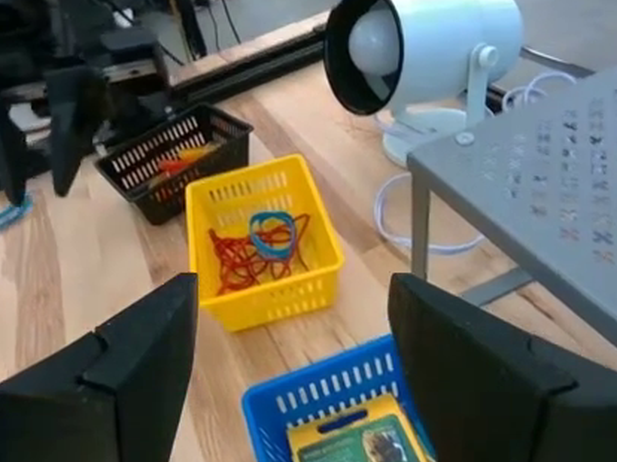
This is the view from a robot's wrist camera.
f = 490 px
From the hand's current position, the blue basket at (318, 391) is to the right.
Moving straight along its axis, the tool tip reaches the level of the blue basket after 14.0 centimetres.
To line the gripper up with the blue basket in its own frame, it must move 15.2 centimetres down.
